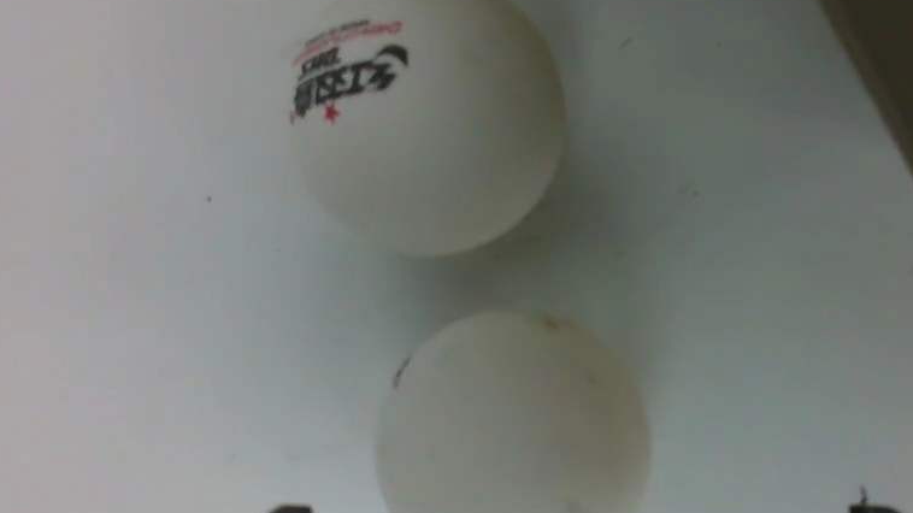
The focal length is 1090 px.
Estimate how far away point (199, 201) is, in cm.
17.8
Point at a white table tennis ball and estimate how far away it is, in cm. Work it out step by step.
Location: (516, 442)
Edges: (377, 449), (649, 449)
Apparent size = 649 − 377 = 272 px
Real size ≈ 3.8 cm
Depth = focal length × real size ÷ apparent size = 1090 × 3.8 ÷ 272 = 15.2 cm
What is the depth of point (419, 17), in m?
0.140
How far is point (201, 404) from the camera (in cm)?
17.8
